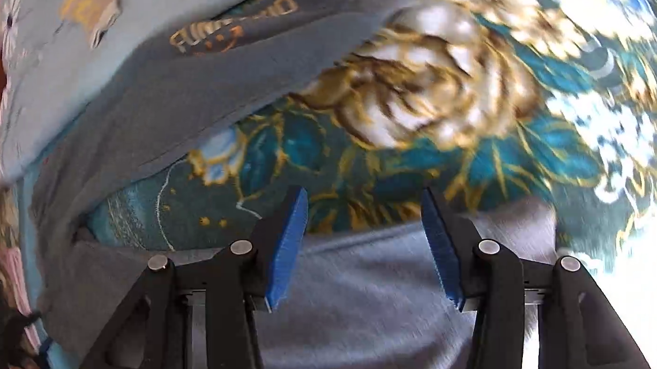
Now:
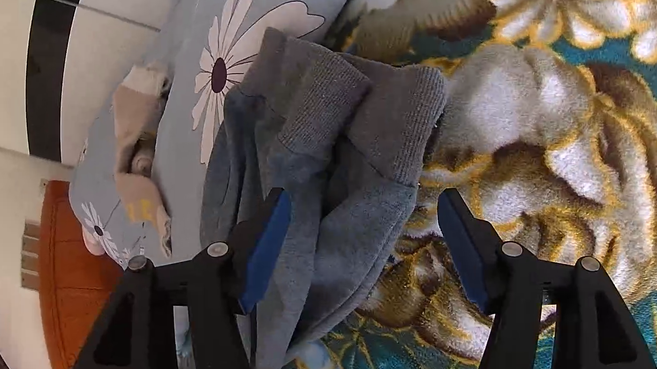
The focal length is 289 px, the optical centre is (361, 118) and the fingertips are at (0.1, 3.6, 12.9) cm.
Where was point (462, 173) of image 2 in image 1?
[401, 36]
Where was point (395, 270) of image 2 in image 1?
[335, 71]
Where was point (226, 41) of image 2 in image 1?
out of view
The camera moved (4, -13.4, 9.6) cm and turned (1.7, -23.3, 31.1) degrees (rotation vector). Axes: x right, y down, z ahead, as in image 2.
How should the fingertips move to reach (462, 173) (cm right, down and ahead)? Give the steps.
In image 1: (401, 36)
Lens distortion: small
With the camera's turn undone = (401, 36) rotated by (-1.7, 23.3, -31.1) degrees = (473, -7)
Parallax in y = -7 - 173 = -180 px
Pixels from centre = -7 - 118 = -125 px
Depth = (focal length * move down - pixels from centre * move ahead) / parallax = (289 * (-13.4) - (-125) * 9.6) / (-180) = (-3872.6 - (-1200)) / (-180) = -2672.6 / (-180) = 14.8 cm
Right of the camera ≈ 5.5 cm
Down from the camera ≈ 3.0 cm
Offset = (right, down, depth) - fingertips = (5.5, 3.0, 14.8) - (0.1, 3.6, 12.9) = (5.4, -0.6, 1.9) cm
Is that point where the fingertips would close? no
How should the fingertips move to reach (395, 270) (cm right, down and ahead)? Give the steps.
In image 1: (335, 71)
Lens distortion: too large to triangulate
Depth by eye ≈ 15.0 cm
Right of the camera ≈ 1.9 cm
Down from the camera ≈ 8.8 cm
Offset = (right, down, depth) - fingertips = (1.9, 8.8, 15.0) - (0.1, 3.6, 12.9) = (1.8, 5.2, 2.1) cm
Is that point where the fingertips would close? no
